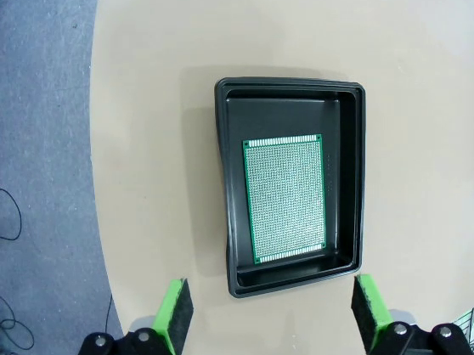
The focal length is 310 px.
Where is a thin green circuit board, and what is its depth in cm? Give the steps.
Pixel: (284, 166)
Edges: (281, 138), (291, 255)
Size in pixels = √((291 - 281)² + (255 - 138)²) = 117 px
Real size ≈ 11.8 cm
Distance = focal length × real size / size in pixels = 310 × 11.8 / 117 = 31.3 cm
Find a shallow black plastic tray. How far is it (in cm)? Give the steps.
Pixel: (256, 107)
Edges: (290, 78), (290, 286)
Size in pixels = 286 - 78 = 208 px
Real size ≈ 18.8 cm
Distance = focal length × real size / size in pixels = 310 × 18.8 / 208 = 28.0 cm
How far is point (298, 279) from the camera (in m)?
0.283
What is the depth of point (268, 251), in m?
0.298
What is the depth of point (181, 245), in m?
0.269
